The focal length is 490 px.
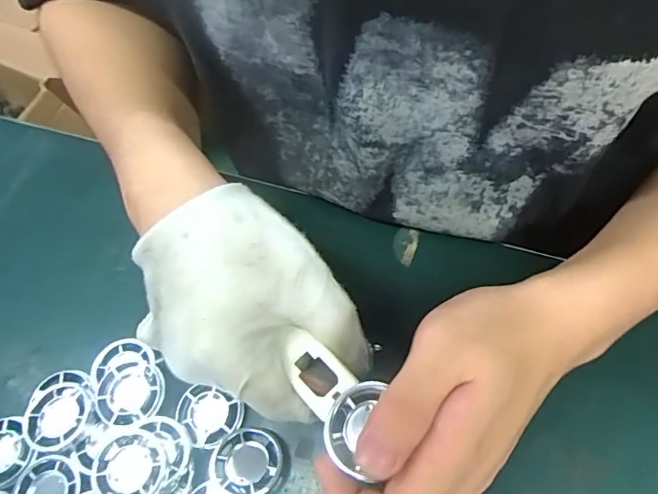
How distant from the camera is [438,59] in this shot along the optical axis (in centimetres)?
22.4

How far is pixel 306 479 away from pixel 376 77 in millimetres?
220

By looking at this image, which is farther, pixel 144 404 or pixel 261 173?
pixel 261 173

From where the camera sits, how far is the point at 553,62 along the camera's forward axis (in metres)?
0.200

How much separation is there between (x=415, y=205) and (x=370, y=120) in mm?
72

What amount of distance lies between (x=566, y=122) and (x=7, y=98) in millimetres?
922

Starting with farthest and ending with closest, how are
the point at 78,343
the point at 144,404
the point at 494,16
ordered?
the point at 78,343
the point at 144,404
the point at 494,16

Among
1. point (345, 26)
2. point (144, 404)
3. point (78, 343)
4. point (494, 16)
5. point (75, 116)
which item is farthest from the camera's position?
point (75, 116)

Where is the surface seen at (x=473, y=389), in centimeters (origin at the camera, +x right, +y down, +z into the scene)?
(5.7, 5.6, 18.7)

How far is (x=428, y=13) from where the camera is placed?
20.3 centimetres

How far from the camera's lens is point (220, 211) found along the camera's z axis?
0.742ft

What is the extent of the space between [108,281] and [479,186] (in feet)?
0.850

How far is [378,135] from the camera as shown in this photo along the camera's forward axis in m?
0.272

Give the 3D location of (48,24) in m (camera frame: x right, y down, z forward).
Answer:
(-0.182, -0.145, 0.348)

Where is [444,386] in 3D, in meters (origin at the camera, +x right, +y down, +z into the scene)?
(0.046, 0.055, 0.188)

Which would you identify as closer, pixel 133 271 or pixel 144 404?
pixel 144 404

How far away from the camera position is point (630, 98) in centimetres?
20.8

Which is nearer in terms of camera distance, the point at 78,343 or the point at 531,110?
the point at 531,110

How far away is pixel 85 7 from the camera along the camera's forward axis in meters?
0.325

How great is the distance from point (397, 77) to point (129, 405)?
233 mm

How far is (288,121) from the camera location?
309mm

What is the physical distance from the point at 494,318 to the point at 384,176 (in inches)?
4.99

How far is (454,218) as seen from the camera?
1.019 feet
